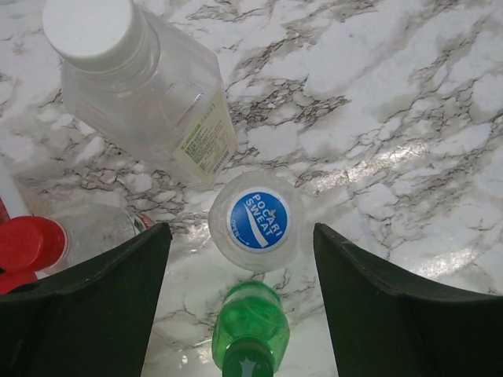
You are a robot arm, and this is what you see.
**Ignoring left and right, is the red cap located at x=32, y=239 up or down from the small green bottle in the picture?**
Up.

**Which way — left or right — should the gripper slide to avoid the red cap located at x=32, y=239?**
Right.

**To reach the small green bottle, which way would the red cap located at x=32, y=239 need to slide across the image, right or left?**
Right.

